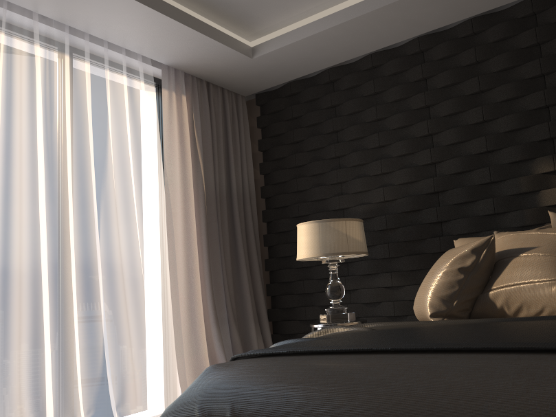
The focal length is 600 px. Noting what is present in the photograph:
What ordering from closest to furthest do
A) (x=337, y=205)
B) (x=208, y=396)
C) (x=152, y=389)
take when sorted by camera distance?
1. (x=208, y=396)
2. (x=152, y=389)
3. (x=337, y=205)

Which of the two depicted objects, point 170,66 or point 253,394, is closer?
point 253,394

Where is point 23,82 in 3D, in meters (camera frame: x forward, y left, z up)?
(3.52, 1.41, 0.70)

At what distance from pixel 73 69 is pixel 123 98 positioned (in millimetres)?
368

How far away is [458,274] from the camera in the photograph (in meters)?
2.64

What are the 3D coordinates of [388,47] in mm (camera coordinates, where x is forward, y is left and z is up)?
(4352, -812, 1183)

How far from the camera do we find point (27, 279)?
3400 millimetres

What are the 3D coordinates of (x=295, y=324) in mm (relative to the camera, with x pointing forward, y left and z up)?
(4707, -135, -894)

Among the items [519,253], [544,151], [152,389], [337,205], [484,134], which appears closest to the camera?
[519,253]

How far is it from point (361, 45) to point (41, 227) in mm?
2382

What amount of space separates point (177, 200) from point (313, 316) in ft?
4.33

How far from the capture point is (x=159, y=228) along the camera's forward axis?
13.9 feet

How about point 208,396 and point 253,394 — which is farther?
point 208,396

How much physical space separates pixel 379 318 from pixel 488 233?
100cm

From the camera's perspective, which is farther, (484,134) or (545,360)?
(484,134)

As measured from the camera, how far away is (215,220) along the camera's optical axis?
4.61m

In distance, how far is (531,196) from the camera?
3.51 meters

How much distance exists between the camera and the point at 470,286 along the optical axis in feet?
8.58

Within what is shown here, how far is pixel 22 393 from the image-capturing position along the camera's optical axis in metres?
3.32

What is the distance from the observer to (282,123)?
16.2 feet

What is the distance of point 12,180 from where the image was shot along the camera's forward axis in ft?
11.1

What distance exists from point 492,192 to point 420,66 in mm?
1016

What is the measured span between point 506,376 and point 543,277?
106 cm
